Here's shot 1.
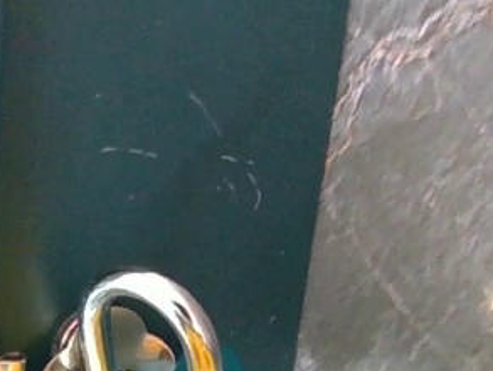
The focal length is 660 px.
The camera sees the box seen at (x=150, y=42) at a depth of 8.9 centimeters.
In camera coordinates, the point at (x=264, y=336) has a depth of 11.6 centimeters.
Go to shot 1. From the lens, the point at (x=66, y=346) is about 8.7 centimeters away.
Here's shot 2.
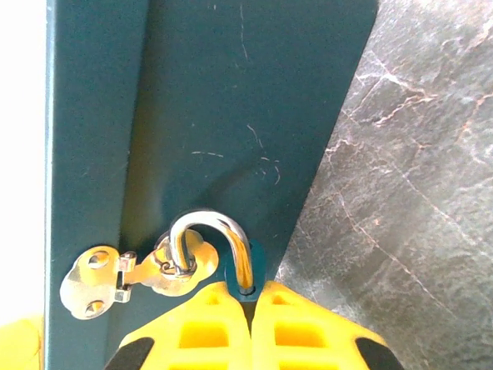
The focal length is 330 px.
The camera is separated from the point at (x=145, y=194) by 8.0 centimeters.
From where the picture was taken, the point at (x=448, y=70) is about 7.0 centimeters away.
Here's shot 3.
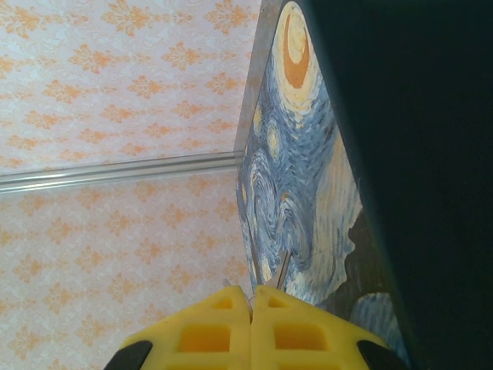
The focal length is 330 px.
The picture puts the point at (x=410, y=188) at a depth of 7.3 centimeters.
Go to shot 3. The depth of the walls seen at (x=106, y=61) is 46.7 centimeters.
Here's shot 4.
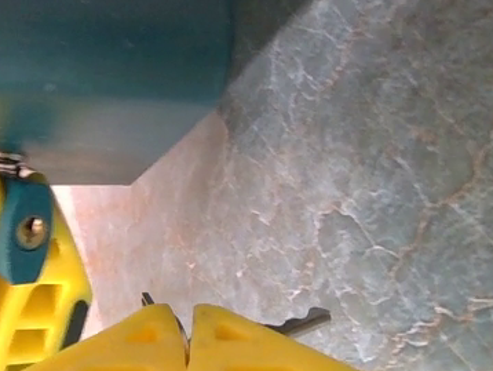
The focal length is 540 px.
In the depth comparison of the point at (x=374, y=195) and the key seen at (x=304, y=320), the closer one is the point at (x=374, y=195).
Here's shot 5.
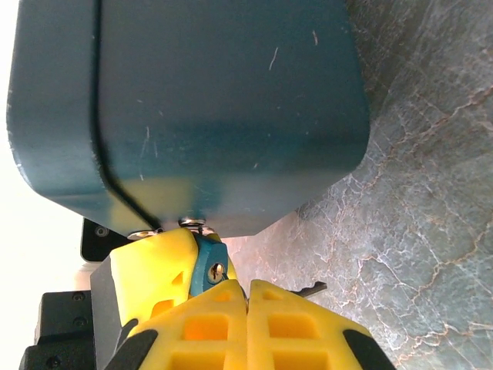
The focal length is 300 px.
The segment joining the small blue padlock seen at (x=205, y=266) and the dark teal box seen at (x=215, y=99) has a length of 7.4 centimeters.
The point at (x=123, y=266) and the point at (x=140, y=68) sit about 8.8 centimeters from each other.
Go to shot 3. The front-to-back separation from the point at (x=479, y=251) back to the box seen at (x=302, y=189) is 3.7 centimeters.
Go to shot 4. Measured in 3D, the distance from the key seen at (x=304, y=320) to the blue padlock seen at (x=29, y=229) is 8.8 centimeters.
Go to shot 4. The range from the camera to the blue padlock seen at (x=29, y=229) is 13.1 centimeters.
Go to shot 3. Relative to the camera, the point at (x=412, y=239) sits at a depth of 6.9 centimeters.
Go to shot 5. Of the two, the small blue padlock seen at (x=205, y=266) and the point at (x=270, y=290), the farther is the small blue padlock seen at (x=205, y=266).
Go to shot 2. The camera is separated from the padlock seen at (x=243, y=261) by 8.5 centimeters.
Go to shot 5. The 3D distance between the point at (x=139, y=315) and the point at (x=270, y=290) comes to 5.6 centimeters.
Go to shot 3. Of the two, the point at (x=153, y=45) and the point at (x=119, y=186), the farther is the point at (x=119, y=186).
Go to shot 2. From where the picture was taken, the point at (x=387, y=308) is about 8.5 centimeters away.
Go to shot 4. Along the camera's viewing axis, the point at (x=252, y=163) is 18.4 centimeters out.
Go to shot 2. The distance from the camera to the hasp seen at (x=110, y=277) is 8.5 centimeters.
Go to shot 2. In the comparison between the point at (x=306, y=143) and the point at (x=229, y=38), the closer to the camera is the point at (x=229, y=38).
